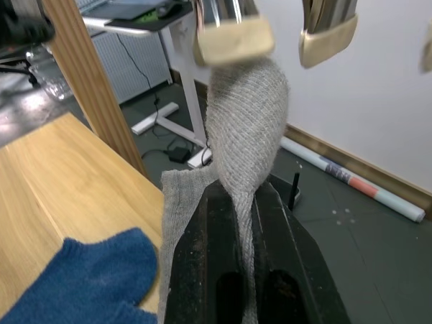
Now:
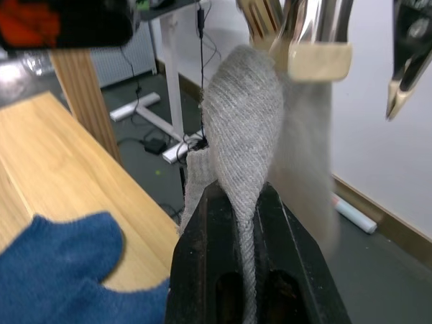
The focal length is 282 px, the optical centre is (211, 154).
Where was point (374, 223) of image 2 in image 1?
[422, 211]
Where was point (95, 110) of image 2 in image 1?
[115, 124]
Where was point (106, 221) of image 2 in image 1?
[137, 238]
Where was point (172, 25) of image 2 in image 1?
[182, 32]
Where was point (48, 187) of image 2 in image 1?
[76, 207]
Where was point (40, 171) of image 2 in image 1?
[67, 192]
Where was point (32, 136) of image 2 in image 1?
[57, 158]
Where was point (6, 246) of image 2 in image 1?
[40, 273]
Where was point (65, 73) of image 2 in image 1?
[82, 91]
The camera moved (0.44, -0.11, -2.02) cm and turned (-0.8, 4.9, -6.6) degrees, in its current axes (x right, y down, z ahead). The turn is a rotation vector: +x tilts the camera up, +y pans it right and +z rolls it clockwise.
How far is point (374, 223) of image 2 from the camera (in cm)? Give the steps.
Same point in image 1: (422, 211)
Lens distortion: small
Corrected for the turn = (422, 211) rotated by (0.8, -4.9, 6.6) degrees = (379, 225)
Parallax in x = 379 - 374 = 5 px, too small to triangulate
Estimated depth ≈ 98.7 cm
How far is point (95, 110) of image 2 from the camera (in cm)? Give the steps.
Same point in image 1: (115, 124)
Lens distortion: small
Corrected for the turn = (115, 124) rotated by (0.8, -4.9, 6.6) degrees = (92, 106)
Parallax in y = 106 - 110 = -4 px, too small to triangulate
Estimated depth ≈ 44.4 cm
